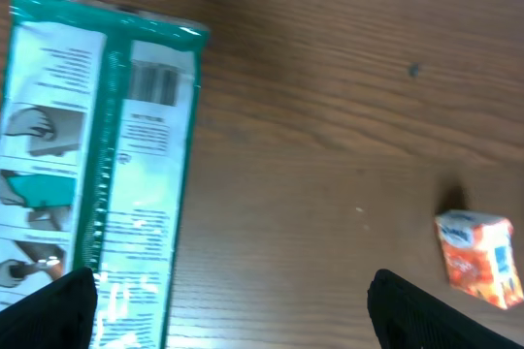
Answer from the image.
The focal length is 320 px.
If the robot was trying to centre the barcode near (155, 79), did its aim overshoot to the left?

no

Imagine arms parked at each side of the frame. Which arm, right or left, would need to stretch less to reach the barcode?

left

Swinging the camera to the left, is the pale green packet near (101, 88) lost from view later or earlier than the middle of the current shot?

later

